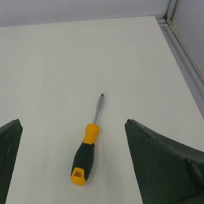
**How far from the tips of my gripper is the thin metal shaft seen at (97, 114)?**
about 8.8 inches

